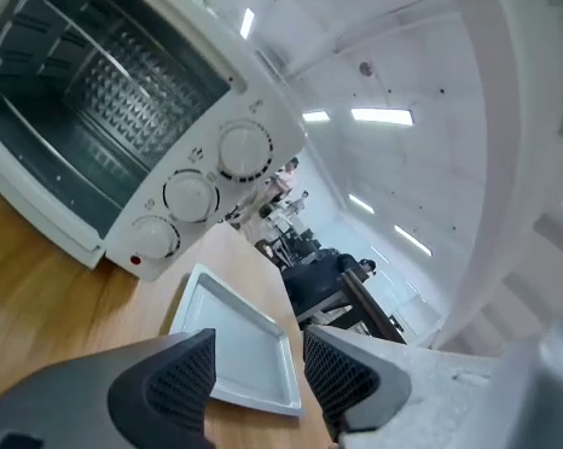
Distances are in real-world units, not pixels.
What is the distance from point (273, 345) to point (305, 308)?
41.9 centimetres

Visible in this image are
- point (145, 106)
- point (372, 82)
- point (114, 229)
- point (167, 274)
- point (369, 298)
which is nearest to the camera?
point (145, 106)

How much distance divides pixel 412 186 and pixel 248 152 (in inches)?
184.03

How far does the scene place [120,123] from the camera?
121 millimetres

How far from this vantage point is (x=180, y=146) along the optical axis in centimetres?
13.7

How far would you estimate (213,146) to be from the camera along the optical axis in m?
0.143

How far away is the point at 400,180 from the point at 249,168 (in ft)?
15.718

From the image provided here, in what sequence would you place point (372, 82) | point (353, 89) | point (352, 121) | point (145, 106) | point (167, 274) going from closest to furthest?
point (145, 106), point (167, 274), point (372, 82), point (353, 89), point (352, 121)

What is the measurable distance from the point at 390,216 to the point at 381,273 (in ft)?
5.741

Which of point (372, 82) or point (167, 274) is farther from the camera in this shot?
point (372, 82)

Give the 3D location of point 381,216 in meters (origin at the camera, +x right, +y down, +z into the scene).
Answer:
(3.173, -0.275, 5.558)

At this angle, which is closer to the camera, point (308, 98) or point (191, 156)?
point (191, 156)

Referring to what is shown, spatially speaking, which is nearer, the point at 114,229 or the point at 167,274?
the point at 114,229

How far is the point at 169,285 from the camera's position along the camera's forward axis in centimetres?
24.9

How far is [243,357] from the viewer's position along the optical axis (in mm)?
273

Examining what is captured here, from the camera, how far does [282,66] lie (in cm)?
384.4

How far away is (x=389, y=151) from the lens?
3600 millimetres

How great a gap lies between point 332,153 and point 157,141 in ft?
19.356

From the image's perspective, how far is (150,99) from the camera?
12.1cm

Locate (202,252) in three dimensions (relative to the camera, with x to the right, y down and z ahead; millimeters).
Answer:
(-180, 64, 390)

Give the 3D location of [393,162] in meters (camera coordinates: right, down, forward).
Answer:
(2.484, -1.390, 3.726)

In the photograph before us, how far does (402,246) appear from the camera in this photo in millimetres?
4788

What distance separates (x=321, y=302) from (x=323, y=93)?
4.656 m
